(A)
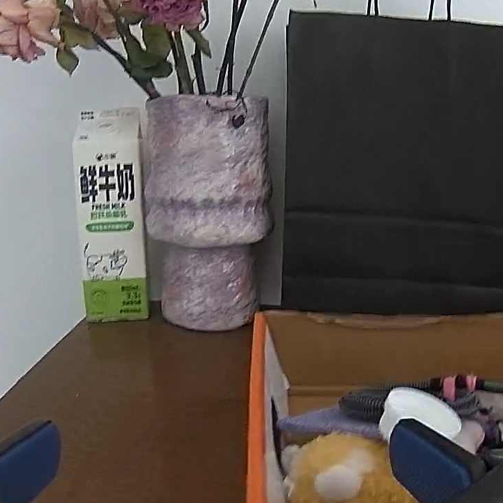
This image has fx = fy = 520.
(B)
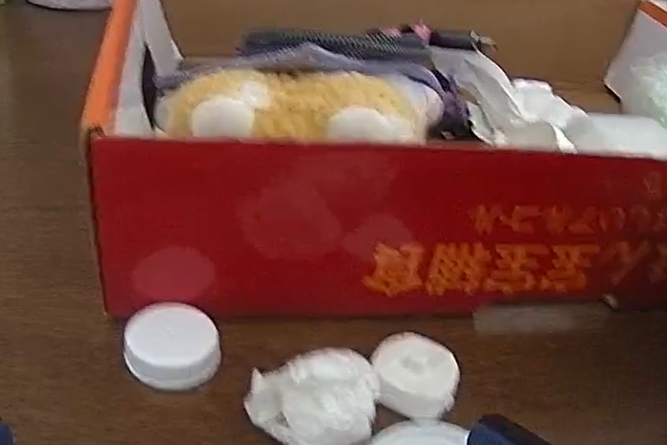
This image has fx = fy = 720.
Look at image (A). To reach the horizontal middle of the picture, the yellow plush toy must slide left.
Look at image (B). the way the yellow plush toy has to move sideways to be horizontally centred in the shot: right.
